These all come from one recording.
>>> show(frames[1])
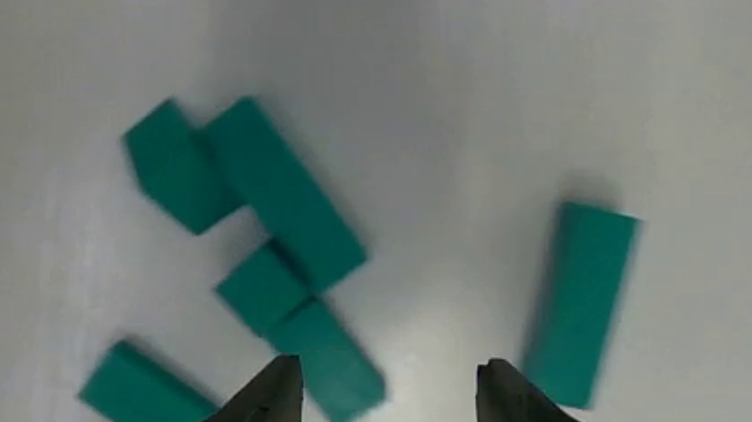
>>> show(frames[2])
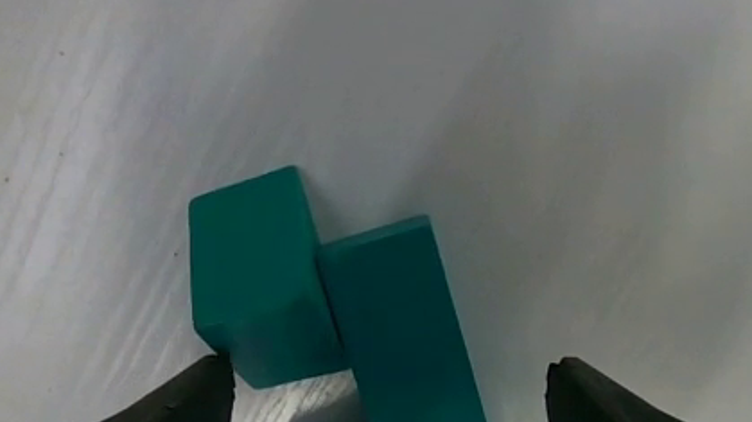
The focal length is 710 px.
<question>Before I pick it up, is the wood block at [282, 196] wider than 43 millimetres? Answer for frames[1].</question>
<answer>no</answer>
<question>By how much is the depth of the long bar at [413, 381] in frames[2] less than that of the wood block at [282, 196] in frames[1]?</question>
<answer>108 millimetres</answer>
